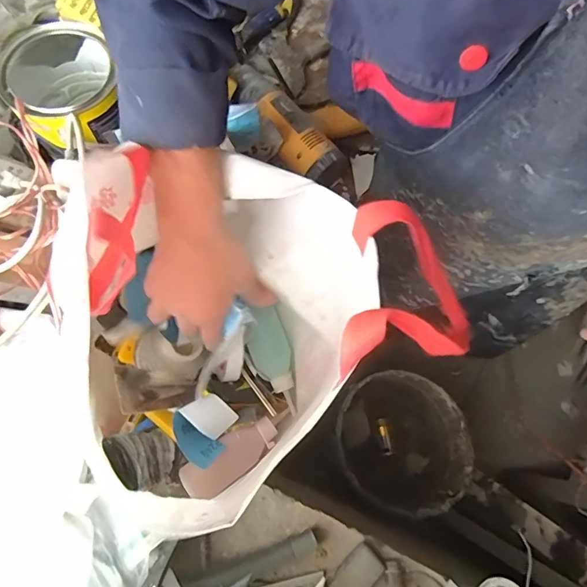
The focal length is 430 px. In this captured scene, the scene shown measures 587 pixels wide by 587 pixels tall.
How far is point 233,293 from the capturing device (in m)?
0.42

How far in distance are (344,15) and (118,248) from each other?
0.20m

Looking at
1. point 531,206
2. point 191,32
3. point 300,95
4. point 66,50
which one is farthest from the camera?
point 300,95

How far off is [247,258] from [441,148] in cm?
19.8

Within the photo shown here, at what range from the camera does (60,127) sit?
483 millimetres

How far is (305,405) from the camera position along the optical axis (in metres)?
0.48

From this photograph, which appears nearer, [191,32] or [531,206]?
[191,32]

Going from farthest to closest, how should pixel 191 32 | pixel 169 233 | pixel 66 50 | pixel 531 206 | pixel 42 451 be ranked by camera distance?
pixel 66 50
pixel 42 451
pixel 169 233
pixel 531 206
pixel 191 32

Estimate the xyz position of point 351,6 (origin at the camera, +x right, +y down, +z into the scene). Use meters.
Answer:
(0.033, -0.164, 0.237)

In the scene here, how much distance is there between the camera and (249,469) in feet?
1.55

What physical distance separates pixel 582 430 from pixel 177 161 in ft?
4.51

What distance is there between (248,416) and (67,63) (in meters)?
0.53

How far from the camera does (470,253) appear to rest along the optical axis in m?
0.47

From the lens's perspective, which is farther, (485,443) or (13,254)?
(485,443)

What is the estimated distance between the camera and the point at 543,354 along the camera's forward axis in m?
1.35

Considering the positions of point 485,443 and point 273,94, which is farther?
point 485,443

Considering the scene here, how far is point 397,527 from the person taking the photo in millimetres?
1033

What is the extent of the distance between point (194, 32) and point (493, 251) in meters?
0.34

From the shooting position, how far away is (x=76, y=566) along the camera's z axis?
1.427ft

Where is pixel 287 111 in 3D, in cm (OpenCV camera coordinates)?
(-0.9, -26.5, 60.9)

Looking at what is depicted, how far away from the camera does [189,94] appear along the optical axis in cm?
31.5

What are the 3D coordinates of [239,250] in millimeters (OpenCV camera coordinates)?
(-53, -42, 411)

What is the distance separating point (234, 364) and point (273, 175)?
0.686ft
